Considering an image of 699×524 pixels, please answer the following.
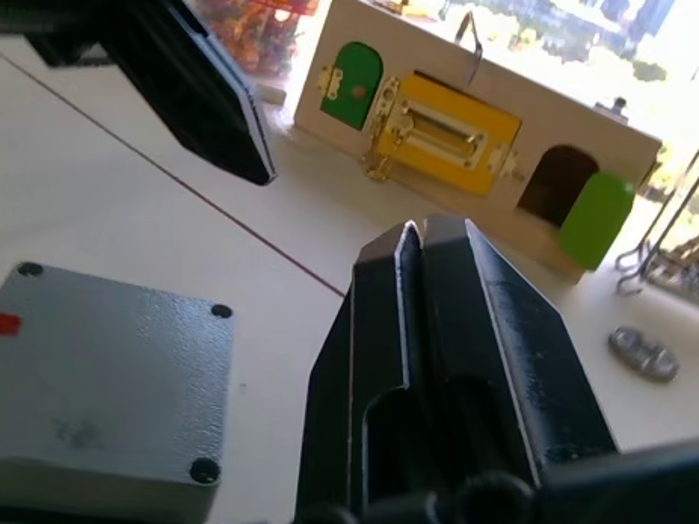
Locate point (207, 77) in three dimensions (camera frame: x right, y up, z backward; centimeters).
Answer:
(-4.2, 5.4, -17.1)

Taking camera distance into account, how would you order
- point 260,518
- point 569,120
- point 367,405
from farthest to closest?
1. point 569,120
2. point 260,518
3. point 367,405

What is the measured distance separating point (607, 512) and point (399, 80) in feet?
1.239

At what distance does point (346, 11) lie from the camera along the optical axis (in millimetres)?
404

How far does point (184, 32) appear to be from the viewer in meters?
0.169

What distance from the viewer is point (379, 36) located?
1.310 feet

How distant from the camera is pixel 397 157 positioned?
408 mm

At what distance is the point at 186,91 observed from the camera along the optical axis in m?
0.173

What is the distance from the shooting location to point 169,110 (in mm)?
177

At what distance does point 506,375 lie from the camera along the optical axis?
0.063m

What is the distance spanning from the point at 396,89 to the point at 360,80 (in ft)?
0.089

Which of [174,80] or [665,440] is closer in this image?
[174,80]

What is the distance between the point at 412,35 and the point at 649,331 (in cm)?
24.7

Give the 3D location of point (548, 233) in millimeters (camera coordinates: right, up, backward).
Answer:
(135, 20, -393)

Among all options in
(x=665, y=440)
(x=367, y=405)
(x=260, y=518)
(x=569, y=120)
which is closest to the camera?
(x=367, y=405)

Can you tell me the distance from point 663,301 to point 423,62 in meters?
0.237

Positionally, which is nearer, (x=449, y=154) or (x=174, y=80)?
(x=174, y=80)

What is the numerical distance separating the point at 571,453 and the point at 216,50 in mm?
155

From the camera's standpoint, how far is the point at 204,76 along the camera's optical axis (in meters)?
0.170

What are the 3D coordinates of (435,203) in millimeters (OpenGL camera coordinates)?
(60, 41, -408)

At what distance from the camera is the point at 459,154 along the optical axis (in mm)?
395

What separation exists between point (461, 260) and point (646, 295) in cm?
38.3

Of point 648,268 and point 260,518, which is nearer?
point 260,518
